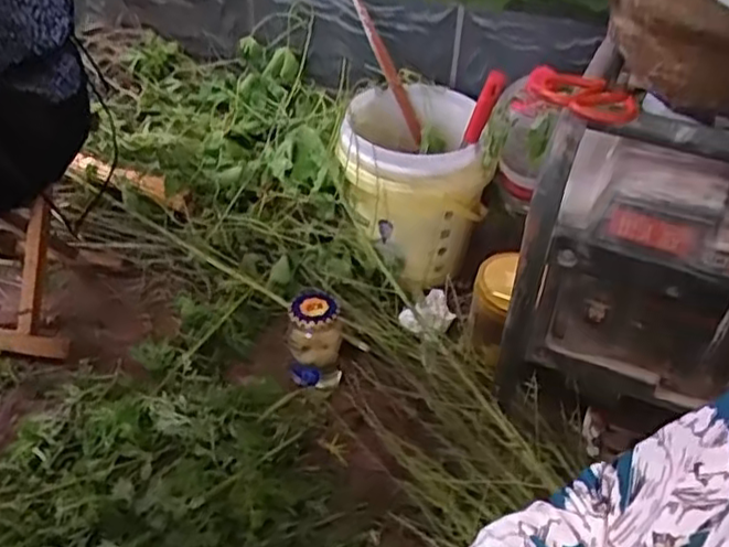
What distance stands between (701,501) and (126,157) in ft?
3.922

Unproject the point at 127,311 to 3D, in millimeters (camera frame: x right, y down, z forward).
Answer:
(-403, 65, 1262)

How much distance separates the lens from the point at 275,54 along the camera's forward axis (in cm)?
134.4

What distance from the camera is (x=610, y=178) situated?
830mm

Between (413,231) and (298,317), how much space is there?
30.9cm

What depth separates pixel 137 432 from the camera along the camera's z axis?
0.952 metres

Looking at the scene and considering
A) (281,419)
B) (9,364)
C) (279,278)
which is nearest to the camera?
(281,419)

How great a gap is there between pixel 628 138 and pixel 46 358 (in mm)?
889

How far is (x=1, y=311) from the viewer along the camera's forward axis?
4.069 feet

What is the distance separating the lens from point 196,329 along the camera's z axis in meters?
1.162

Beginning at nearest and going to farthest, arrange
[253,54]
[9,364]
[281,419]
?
1. [281,419]
2. [9,364]
3. [253,54]

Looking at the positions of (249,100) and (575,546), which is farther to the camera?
(249,100)

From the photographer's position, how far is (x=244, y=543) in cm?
86.6

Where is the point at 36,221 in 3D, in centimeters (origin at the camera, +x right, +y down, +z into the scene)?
(-48.9, -7.8, 111.6)

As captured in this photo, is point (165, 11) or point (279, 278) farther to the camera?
point (165, 11)

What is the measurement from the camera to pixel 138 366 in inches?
42.24

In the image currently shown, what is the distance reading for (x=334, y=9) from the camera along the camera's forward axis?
129.6 cm

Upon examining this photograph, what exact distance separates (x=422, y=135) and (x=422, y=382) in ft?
1.603

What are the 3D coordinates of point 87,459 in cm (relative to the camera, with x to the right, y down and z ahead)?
(-34.3, 23.1, 92.3)

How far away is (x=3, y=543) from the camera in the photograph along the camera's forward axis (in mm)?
814

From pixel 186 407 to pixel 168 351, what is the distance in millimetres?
159

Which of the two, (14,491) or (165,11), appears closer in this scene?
(14,491)

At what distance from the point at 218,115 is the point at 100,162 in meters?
0.223
